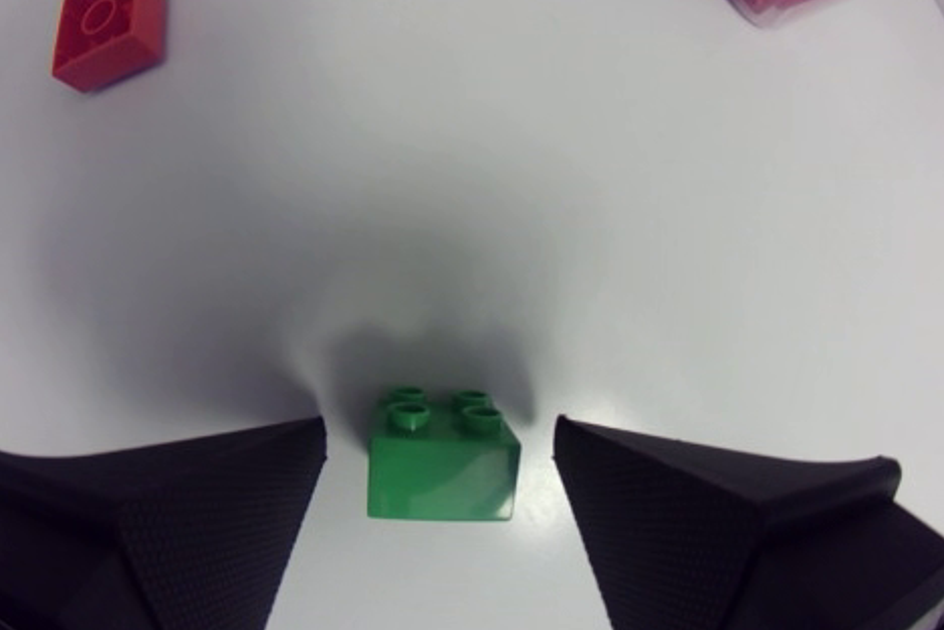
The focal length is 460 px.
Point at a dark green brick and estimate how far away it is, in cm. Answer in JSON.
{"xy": [444, 459], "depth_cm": 8.9}
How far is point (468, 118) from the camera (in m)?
0.116
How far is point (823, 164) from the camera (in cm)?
13.0
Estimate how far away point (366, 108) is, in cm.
11.4
